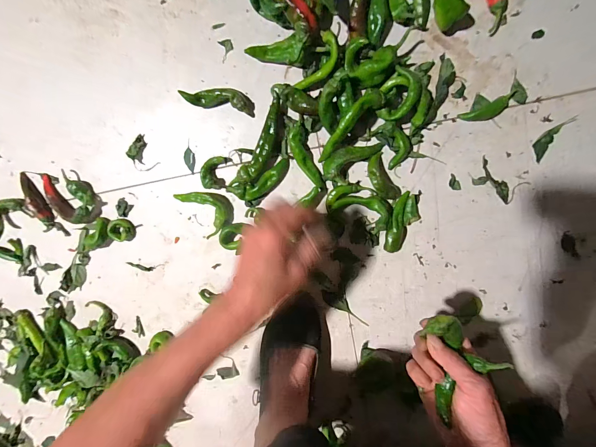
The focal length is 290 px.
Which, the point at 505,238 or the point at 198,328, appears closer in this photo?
the point at 198,328

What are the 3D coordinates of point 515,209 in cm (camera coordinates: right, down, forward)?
(30.5, -2.0, 40.1)

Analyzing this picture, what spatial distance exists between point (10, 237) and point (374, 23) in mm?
655

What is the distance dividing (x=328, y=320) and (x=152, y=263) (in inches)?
11.68

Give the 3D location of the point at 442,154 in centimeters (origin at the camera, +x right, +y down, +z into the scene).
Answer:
(20.2, -9.7, 39.9)

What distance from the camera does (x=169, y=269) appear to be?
0.464m

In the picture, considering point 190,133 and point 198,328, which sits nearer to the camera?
point 198,328

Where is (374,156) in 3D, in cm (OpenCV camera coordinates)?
(10.6, -9.4, 39.8)

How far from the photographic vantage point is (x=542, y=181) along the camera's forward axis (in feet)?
1.273

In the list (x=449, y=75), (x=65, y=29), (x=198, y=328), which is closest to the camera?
(x=198, y=328)

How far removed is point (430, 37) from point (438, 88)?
2.74 inches

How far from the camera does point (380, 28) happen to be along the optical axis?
370 mm

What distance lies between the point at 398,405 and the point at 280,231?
399 mm

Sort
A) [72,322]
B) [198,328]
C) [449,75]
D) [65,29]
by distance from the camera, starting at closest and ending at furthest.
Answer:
1. [198,328]
2. [449,75]
3. [65,29]
4. [72,322]

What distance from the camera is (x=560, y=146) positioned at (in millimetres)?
381

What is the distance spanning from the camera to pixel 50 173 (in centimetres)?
45.4

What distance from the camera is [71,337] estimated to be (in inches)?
19.21

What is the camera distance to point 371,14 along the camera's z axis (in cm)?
36.9

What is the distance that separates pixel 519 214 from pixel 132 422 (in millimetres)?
508

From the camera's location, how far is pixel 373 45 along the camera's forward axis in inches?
14.53

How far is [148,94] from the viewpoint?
426mm

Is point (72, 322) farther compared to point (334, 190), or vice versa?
point (72, 322)

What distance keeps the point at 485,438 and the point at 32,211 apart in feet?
2.180
